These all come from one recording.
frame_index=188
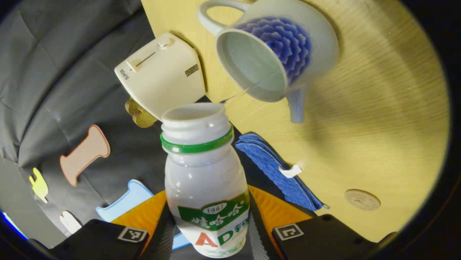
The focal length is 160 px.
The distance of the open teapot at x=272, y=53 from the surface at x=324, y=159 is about 25.7 centimeters.
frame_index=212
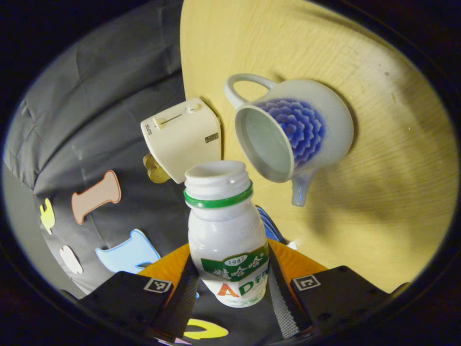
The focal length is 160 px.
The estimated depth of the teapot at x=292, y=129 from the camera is 7.7 centimeters.
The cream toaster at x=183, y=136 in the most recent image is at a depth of 28.9 centimeters.
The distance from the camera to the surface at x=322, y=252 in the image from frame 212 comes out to 23.0 centimeters.
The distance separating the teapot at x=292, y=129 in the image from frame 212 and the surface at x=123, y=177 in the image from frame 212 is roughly 58.5 centimeters.
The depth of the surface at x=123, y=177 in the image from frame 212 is 47.0 centimeters.
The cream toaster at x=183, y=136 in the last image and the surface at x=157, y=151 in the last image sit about 6.2 centimeters from each other.
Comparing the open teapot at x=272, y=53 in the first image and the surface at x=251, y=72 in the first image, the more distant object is the surface at x=251, y=72 in the first image.
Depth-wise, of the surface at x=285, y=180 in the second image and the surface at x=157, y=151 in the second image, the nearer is the surface at x=285, y=180 in the second image.
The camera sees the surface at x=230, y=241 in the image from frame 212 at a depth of 8.2 centimeters.
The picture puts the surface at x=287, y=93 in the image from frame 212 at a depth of 8.6 centimeters.
